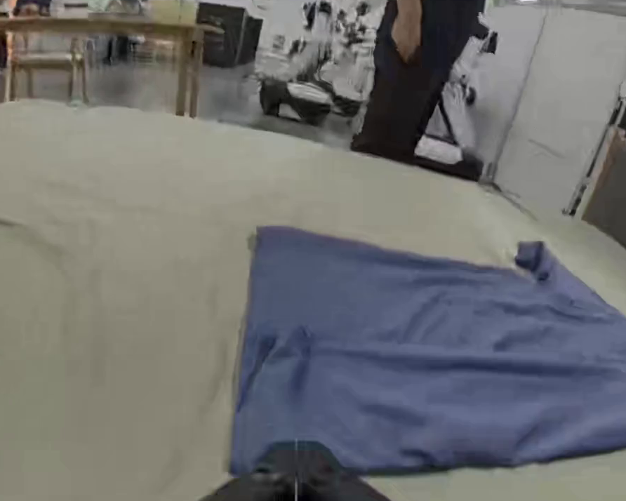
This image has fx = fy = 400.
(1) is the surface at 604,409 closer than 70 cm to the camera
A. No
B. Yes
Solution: B.
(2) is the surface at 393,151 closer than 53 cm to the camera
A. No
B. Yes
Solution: A.
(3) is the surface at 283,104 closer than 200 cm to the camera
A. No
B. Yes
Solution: A.
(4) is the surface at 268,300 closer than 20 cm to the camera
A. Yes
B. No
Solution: B.
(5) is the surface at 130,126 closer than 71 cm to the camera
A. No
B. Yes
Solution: A.
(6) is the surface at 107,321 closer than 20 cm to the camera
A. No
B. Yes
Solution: A.
